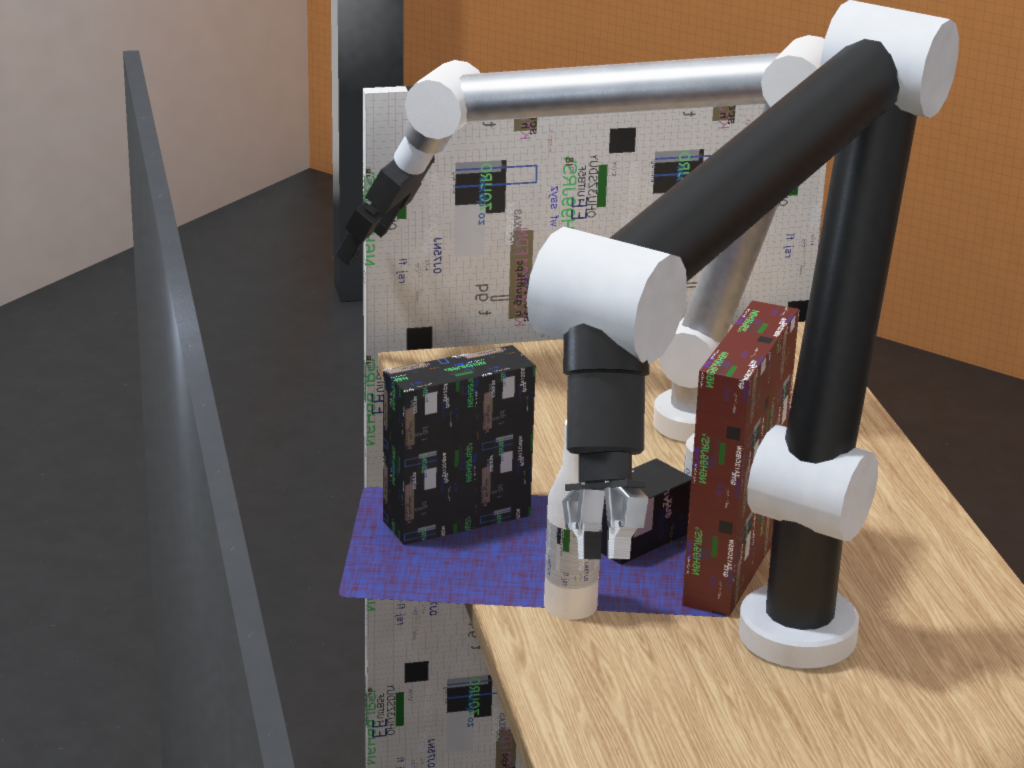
- point-to-point distance the box at (457, 443)–the point at (525, 7) (metres): 2.97
- point-to-point distance the point at (695, 379)–the point at (453, 408) (metres): 0.39
- point-to-point distance the point at (619, 488)–the point at (519, 365) (metres): 0.68
- point-to-point distance the point at (458, 347)–the point at (855, 60) (metres): 1.04
